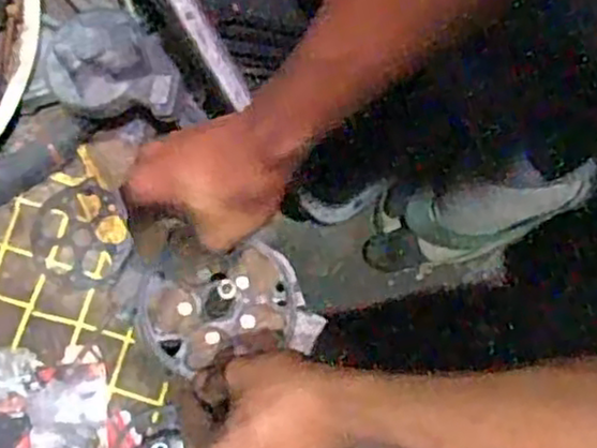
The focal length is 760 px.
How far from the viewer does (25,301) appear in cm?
62.8

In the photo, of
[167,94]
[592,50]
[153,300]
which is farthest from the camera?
[167,94]

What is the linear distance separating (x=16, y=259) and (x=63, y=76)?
0.161 metres

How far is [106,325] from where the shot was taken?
2.061 feet

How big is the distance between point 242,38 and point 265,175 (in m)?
0.241

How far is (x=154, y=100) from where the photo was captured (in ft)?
1.958

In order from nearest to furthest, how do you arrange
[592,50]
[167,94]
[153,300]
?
1. [592,50]
2. [153,300]
3. [167,94]

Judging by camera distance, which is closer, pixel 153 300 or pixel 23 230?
pixel 153 300

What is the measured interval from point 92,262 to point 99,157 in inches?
3.70

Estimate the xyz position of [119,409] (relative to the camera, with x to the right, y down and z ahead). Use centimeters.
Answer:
(-14.9, 15.3, 61.2)

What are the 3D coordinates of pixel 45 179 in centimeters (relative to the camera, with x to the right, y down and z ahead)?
(-22.1, -3.9, 64.3)

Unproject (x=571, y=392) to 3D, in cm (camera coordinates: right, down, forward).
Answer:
(11.7, 7.3, 34.0)

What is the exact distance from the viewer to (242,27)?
2.017ft

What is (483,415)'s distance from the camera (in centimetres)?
35.9

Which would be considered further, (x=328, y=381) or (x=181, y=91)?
(x=181, y=91)

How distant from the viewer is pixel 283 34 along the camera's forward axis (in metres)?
0.625

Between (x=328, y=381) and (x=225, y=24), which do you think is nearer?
(x=328, y=381)

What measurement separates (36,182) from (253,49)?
0.714 feet

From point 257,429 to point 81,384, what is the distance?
0.256 m

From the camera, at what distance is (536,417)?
34.5 cm

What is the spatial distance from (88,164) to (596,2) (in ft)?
1.427

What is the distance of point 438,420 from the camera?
0.368m

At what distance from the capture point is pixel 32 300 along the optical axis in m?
0.627
